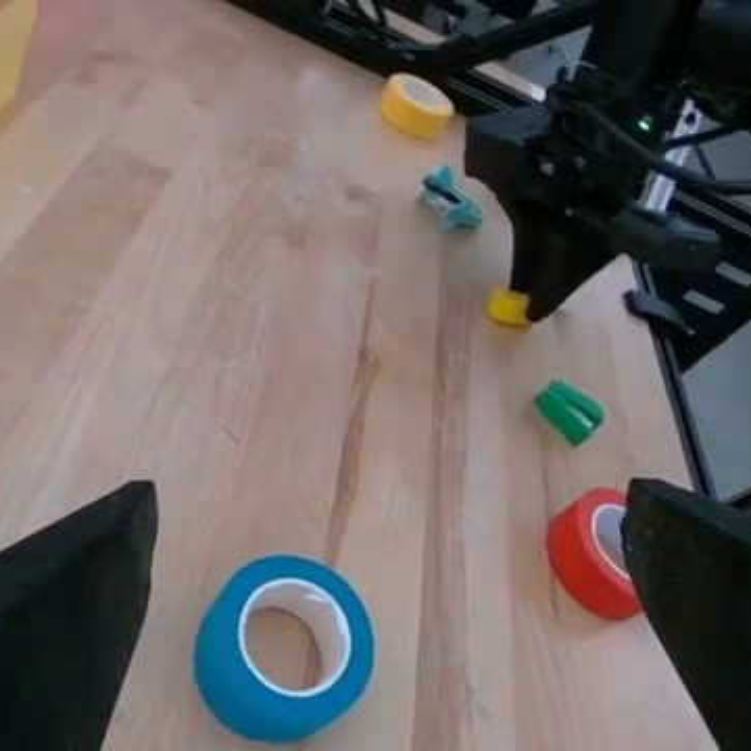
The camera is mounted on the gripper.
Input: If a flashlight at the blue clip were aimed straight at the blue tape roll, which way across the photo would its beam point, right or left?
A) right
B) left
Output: B
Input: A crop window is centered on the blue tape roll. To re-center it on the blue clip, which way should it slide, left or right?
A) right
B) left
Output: A
